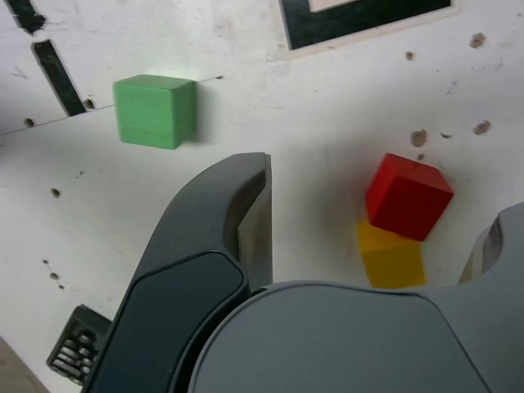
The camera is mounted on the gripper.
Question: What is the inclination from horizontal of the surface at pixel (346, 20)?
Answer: 1°

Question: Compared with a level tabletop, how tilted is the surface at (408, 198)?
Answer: 2°

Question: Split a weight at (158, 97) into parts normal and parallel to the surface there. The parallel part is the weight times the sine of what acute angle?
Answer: 2°

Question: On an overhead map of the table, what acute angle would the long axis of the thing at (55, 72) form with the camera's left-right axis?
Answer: 72°

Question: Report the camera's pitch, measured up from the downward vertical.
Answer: 30°

